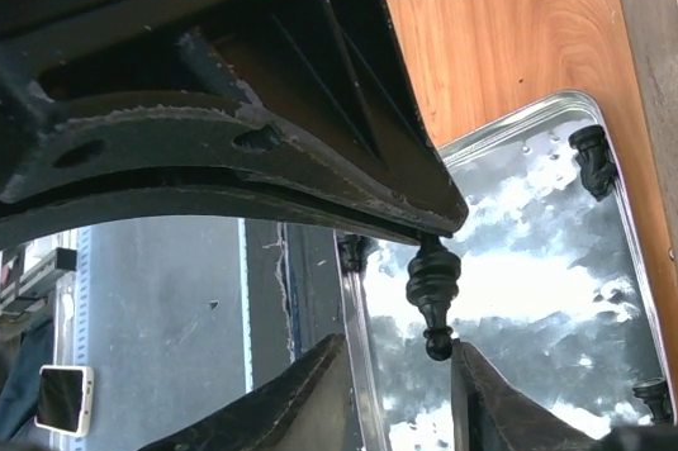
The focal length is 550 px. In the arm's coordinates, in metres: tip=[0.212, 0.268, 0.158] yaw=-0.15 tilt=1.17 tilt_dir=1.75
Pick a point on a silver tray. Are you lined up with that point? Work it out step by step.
Silver tray: pixel (553, 308)
Going straight down, the gripper lands at: (586, 363)
Error right in the picture ≈ -0.015 m
Error up in the picture ≈ 0.028 m
Picture right, in the arm's axes = (cos(yaw), sin(yaw)) = (cos(-0.15), sin(-0.15)) = (0.989, -0.149)
Picture up, in the arm's axes = (-sin(yaw), cos(yaw)) = (0.149, 0.989)
Move = error right × picture right + error up × picture up = -0.015 × (0.989, -0.149) + 0.028 × (0.149, 0.989) = (-0.011, 0.030) m
Goal = tip + move = (0.212, 0.268) + (-0.011, 0.030) = (0.201, 0.298) m
Length of the move = √((-0.011)² + 0.030²) = 0.032 m
Lined up (within 0.02 m)? 0.032 ≥ 0.02, so no
